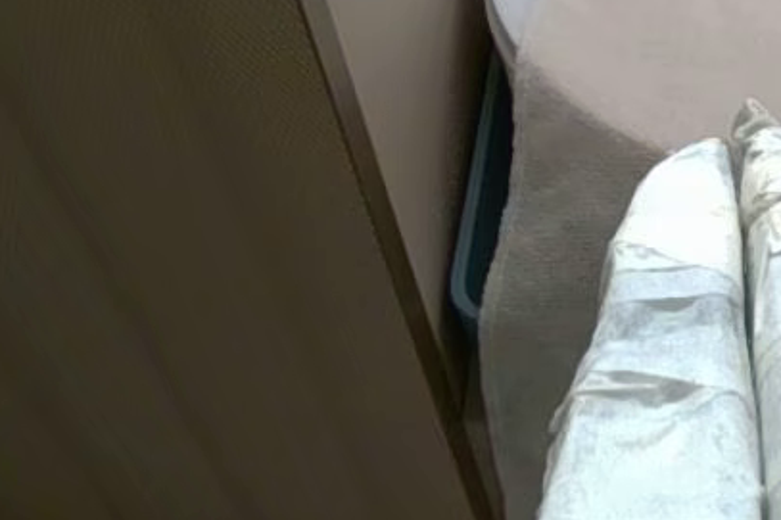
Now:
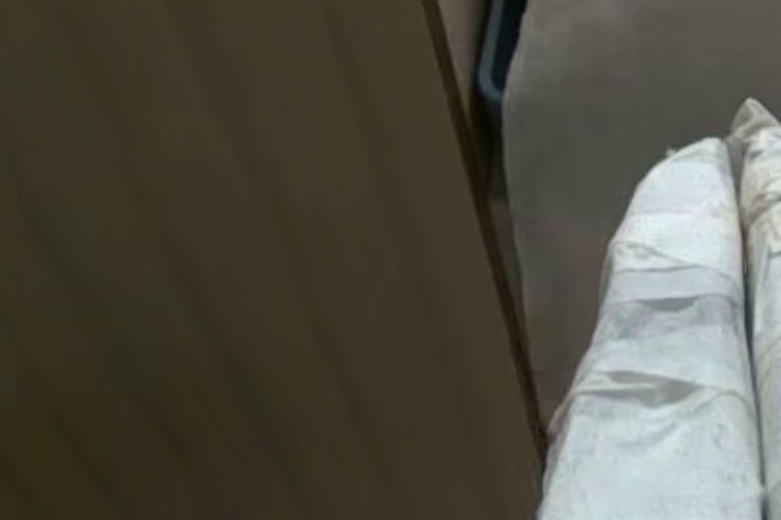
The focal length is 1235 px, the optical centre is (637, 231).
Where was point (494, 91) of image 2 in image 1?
[468, 305]
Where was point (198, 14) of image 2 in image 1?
[96, 242]
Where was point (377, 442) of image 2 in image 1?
out of view
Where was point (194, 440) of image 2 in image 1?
out of view
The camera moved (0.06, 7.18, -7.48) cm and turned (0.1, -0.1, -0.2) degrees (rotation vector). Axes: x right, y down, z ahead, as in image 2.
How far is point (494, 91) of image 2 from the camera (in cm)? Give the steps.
Same point in image 1: (468, 305)
Lens distortion: small
Corrected for the turn = (468, 305) rotated by (-0.1, 0.1, 0.2) degrees = (470, 307)
Disparity in y = 307 - 91 = 216 px
Pixels from centre = 307 - 231 = 76 px
Depth = (focal length · move down - pixels from centre · move ahead) / disparity = (1235 · 7.18 - 76 · (-7.48)) / 216 = (8867.3 - (-568.48)) / 216 = 9435.78 / 216 = 43.7 cm
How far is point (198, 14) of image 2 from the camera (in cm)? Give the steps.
Same point in image 1: (96, 242)
Lens distortion: small
Corrected for the turn = (96, 242) rotated by (-0.1, 0.1, 0.2) degrees = (99, 242)
Disparity in y = 242 - 14 = 228 px
Pixels from centre = 242 - 231 = 11 px
Depth = (focal length · move down - pixels from centre · move ahead) / disparity = (1235 · 7.18 - 11 · (-7.48)) / 228 = (8867.3 - (-82.28)) / 228 = 8949.58 / 228 = 39.3 cm
